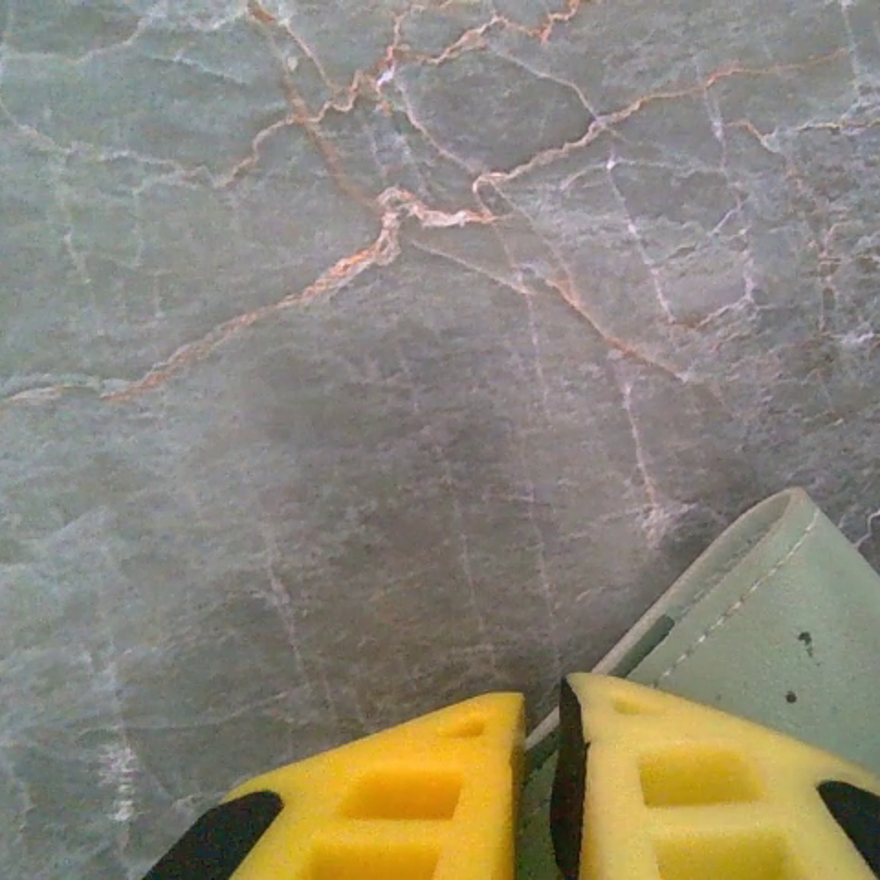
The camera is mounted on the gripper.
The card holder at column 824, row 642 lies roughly 3.6 cm from the fingertips.
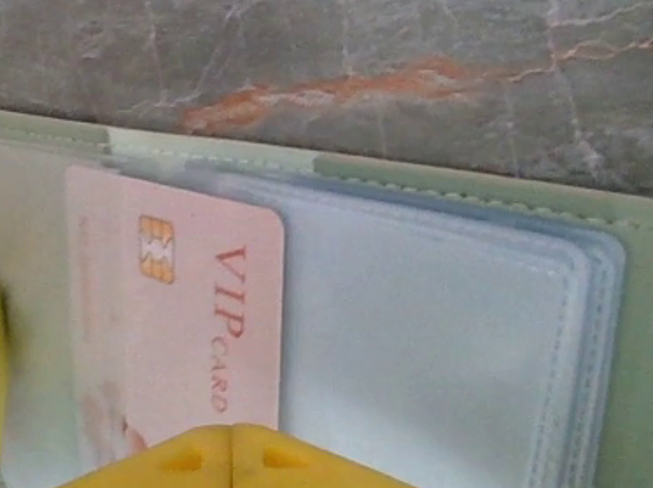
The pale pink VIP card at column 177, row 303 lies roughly 3.9 cm from the fingertips.
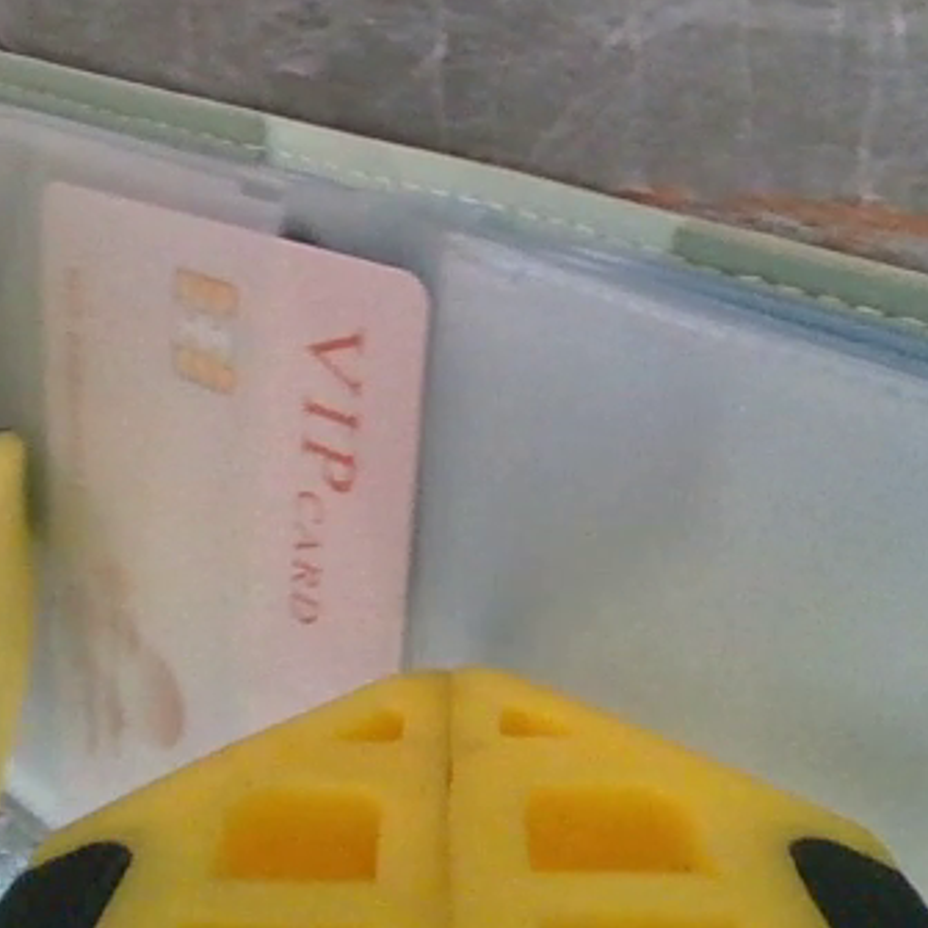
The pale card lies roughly 3.2 cm from the fingertips.
